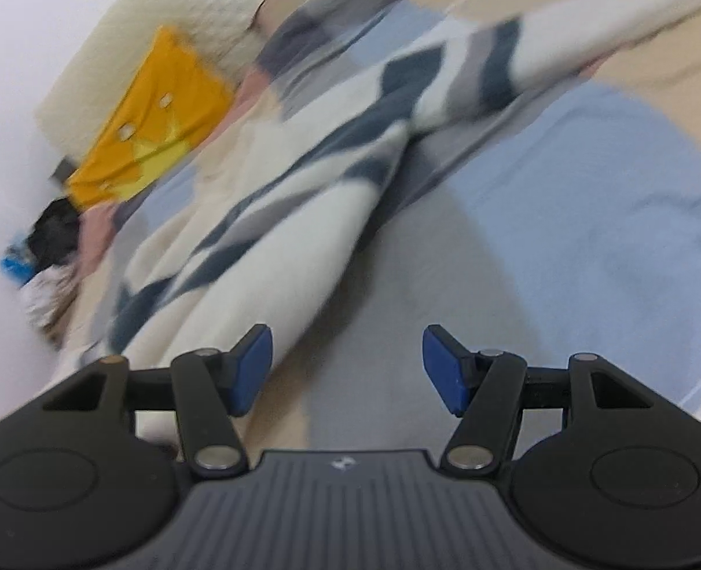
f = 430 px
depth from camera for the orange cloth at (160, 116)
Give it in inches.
39.5 inches
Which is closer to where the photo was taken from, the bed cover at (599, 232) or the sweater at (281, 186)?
the bed cover
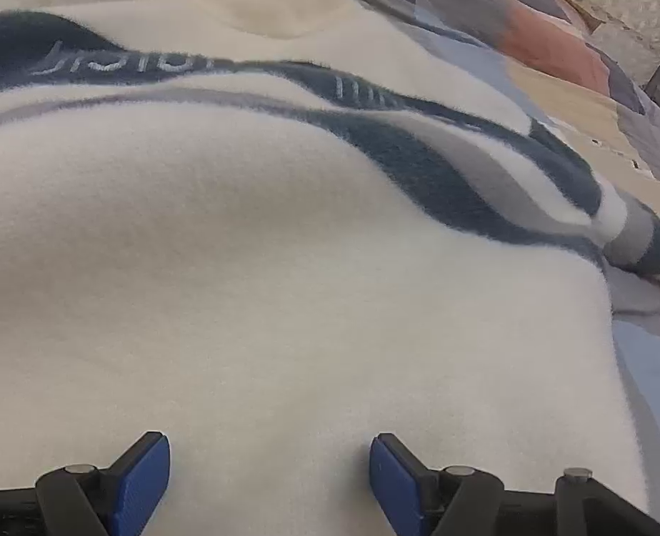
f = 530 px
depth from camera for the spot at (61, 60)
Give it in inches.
11.5 inches
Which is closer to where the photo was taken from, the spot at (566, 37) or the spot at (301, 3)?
the spot at (301, 3)
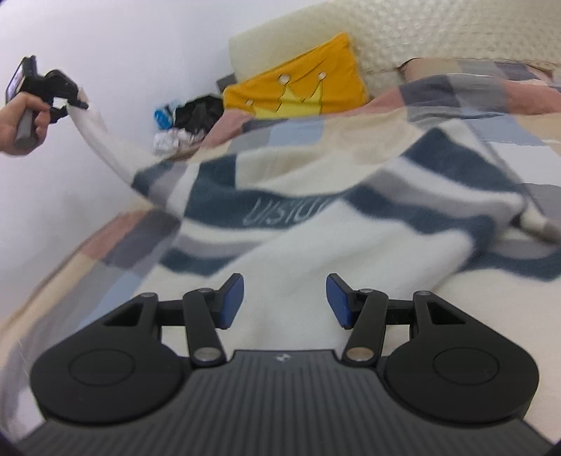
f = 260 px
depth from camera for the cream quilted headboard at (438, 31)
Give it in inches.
26.6 inches
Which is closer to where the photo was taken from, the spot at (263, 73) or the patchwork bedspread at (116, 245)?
the patchwork bedspread at (116, 245)
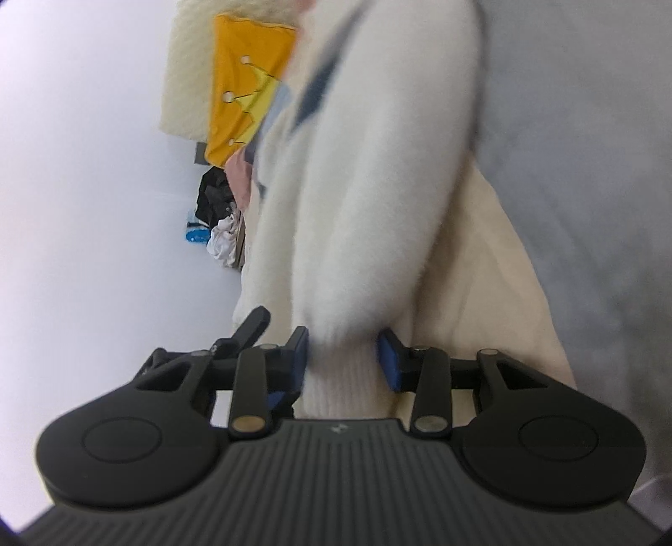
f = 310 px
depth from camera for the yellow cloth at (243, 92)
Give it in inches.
36.2 inches
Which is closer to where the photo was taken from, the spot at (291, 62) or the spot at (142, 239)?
the spot at (291, 62)
